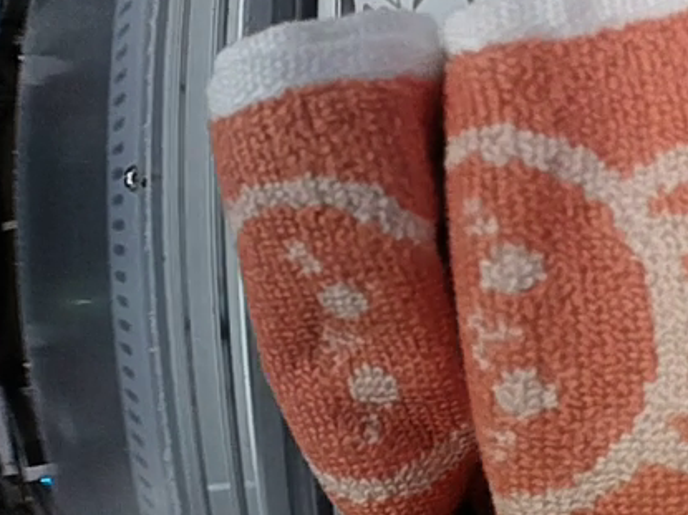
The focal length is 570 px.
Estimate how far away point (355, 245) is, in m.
0.074
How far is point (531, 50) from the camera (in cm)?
6.8
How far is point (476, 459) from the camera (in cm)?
7.8
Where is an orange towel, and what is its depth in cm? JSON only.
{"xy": [327, 125], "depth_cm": 7.3}
